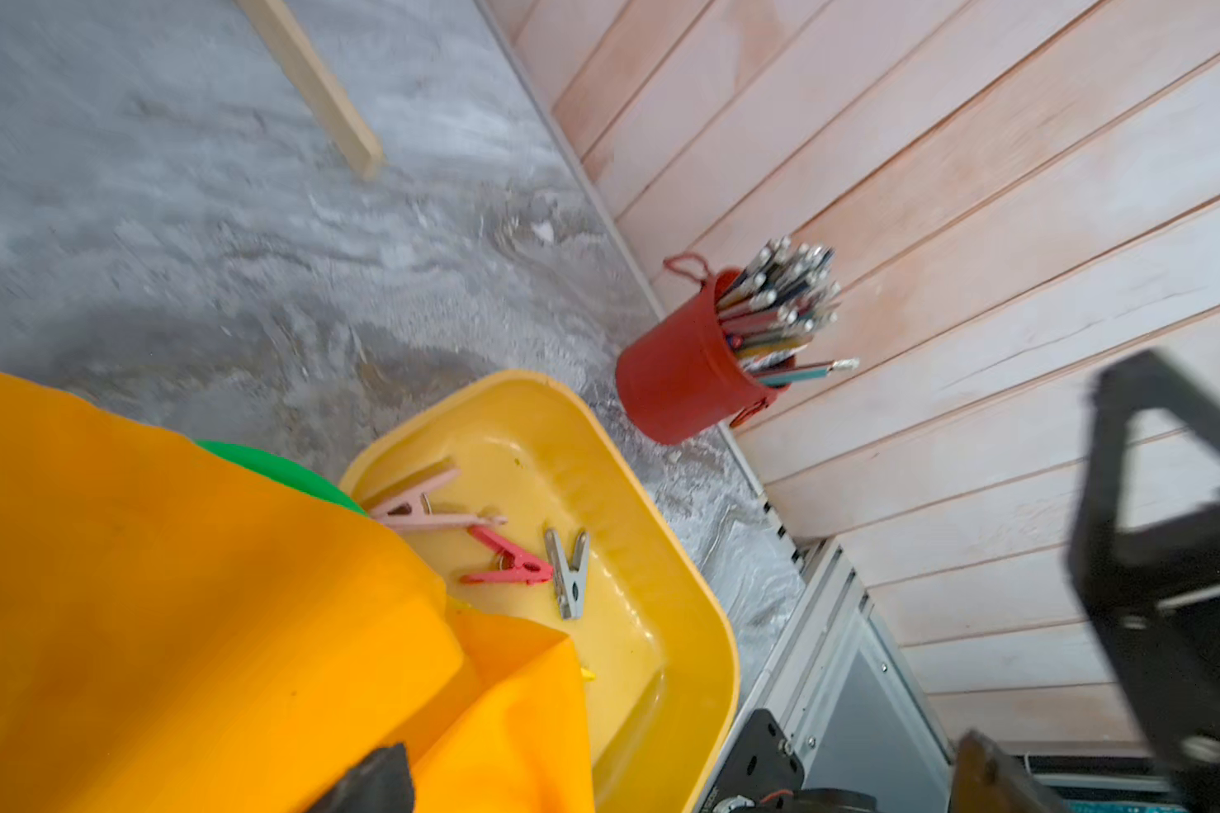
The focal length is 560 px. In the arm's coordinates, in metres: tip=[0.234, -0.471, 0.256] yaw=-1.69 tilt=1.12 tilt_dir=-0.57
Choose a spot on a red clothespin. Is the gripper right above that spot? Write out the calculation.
Red clothespin: pixel (505, 566)
Spot straight below the gripper: (436, 762)
Gap right in the picture ≈ 0.068 m
Gap up in the picture ≈ 0.096 m
Picture right, in the arm's axes = (cos(yaw), sin(yaw)) = (cos(-1.69), sin(-1.69)) = (-0.119, -0.993)
Picture up, in the arm's axes = (-sin(yaw), cos(yaw)) = (0.993, -0.119)
Move = gap right × picture right + gap up × picture up = 0.068 × (-0.119, -0.993) + 0.096 × (0.993, -0.119) = (0.087, -0.079) m
Goal = tip + move = (0.234, -0.471) + (0.087, -0.079) = (0.321, -0.550) m
Distance to move = √(0.087² + (-0.079)²) = 0.118 m
Lined up (within 0.02 m)? 0.118 ≥ 0.02, so no
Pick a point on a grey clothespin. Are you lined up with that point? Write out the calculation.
Grey clothespin: pixel (568, 574)
Spot straight below the gripper: (436, 762)
Gap right in the picture ≈ 0.105 m
Gap up in the picture ≈ 0.096 m
Picture right, in the arm's axes = (cos(yaw), sin(yaw)) = (cos(-1.69), sin(-1.69)) = (-0.119, -0.993)
Picture up, in the arm's axes = (-sin(yaw), cos(yaw)) = (0.993, -0.119)
Move = gap right × picture right + gap up × picture up = 0.105 × (-0.119, -0.993) + 0.096 × (0.993, -0.119) = (0.083, -0.116) m
Goal = tip + move = (0.234, -0.471) + (0.083, -0.116) = (0.317, -0.587) m
Distance to move = √(0.083² + (-0.116)²) = 0.143 m
Lined up (within 0.02 m)? 0.143 ≥ 0.02, so no
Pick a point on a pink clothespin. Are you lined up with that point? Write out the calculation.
Pink clothespin: pixel (417, 503)
Spot straight below the gripper: (436, 762)
Gap right in the picture ≈ 0.009 m (measured in the arm's xy plane; from this camera angle, the point appears left of the landing spot)
Gap up in the picture ≈ 0.115 m
Picture right, in the arm's axes = (cos(yaw), sin(yaw)) = (cos(-1.69), sin(-1.69)) = (-0.119, -0.993)
Picture up, in the arm's axes = (-sin(yaw), cos(yaw)) = (0.993, -0.119)
Move = gap right × picture right + gap up × picture up = 0.009 × (-0.119, -0.993) + 0.115 × (0.993, -0.119) = (0.113, -0.023) m
Goal = tip + move = (0.234, -0.471) + (0.113, -0.023) = (0.347, -0.494) m
Distance to move = √(0.113² + (-0.023)²) = 0.115 m
Lined up (within 0.02 m)? 0.115 ≥ 0.02, so no
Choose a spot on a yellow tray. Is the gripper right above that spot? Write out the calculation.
Yellow tray: pixel (702, 629)
Spot straight below the gripper: (436, 762)
Gap right in the picture ≈ 0.191 m
Gap up in the picture ≈ 0.071 m
Picture right, in the arm's axes = (cos(yaw), sin(yaw)) = (cos(-1.69), sin(-1.69)) = (-0.119, -0.993)
Picture up, in the arm's axes = (-sin(yaw), cos(yaw)) = (0.993, -0.119)
Move = gap right × picture right + gap up × picture up = 0.191 × (-0.119, -0.993) + 0.071 × (0.993, -0.119) = (0.048, -0.198) m
Goal = tip + move = (0.234, -0.471) + (0.048, -0.198) = (0.282, -0.669) m
Distance to move = √(0.048² + (-0.198)²) = 0.204 m
Lined up (within 0.02 m)? 0.204 ≥ 0.02, so no
